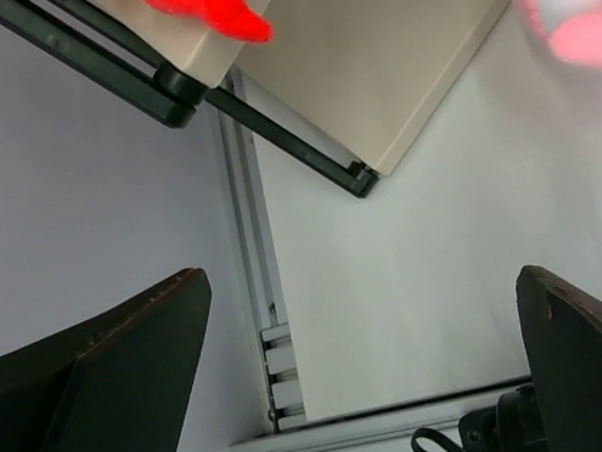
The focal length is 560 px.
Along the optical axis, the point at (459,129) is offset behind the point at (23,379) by 33.9 cm.
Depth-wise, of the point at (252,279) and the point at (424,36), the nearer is the point at (424,36).
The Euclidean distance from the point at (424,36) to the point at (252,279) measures 26.9 cm.
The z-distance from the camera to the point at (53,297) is 41.1 cm.
